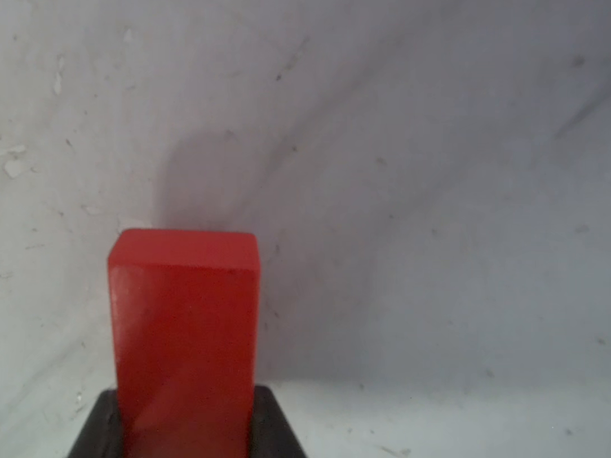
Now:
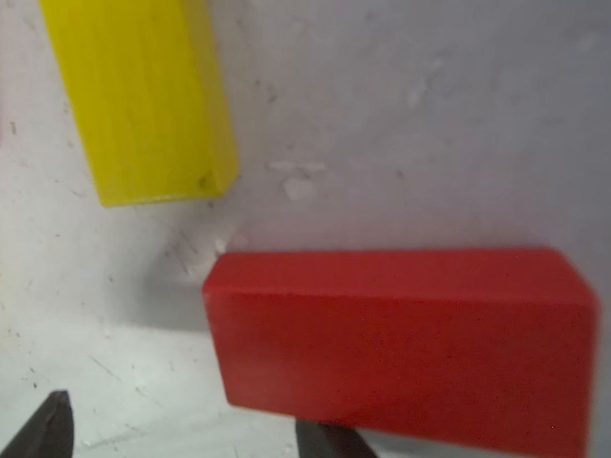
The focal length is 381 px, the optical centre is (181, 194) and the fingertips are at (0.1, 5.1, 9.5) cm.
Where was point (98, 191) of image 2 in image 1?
out of view
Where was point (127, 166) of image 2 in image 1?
out of view
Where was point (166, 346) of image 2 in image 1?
out of view
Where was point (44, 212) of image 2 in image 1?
out of view
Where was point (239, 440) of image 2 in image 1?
[45, 404]
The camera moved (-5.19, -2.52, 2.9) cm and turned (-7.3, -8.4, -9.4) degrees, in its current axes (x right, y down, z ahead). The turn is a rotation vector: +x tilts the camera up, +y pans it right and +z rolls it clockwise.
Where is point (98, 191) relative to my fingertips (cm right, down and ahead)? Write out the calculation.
In image 1: out of view, so can't triangulate
Depth ≈ 8.2 cm
Right of the camera = (x − centre x) × depth ÷ focal length = (98 − 181) × 8.2 ÷ 381 = -1.8 cm
Down from the camera = (y − centre y) × depth ÷ focal length = (191 − 194) × 8.2 ÷ 381 = -0.1 cm
From the fingertips = (right, down, depth) − fingertips = (-1.8, -0.1, 8.2) − (0.1, 5.1, 9.5) = (-1.9, -5.2, -1.3) cm
Would closing now pinch that exact spot? no
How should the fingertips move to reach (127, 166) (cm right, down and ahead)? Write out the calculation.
In image 1: out of view, so can't triangulate
Depth ≈ 7.7 cm
Right of the camera = (x − centre x) × depth ÷ focal length = (127 − 181) × 7.7 ÷ 381 = -1.1 cm
Down from the camera = (y − centre y) × depth ÷ focal length = (166 − 194) × 7.7 ÷ 381 = -0.6 cm
From the fingertips = (right, down, depth) − fingertips = (-1.1, -0.6, 7.7) − (0.1, 5.1, 9.5) = (-1.2, -5.7, -1.8) cm
Would closing now pinch that exact spot? no
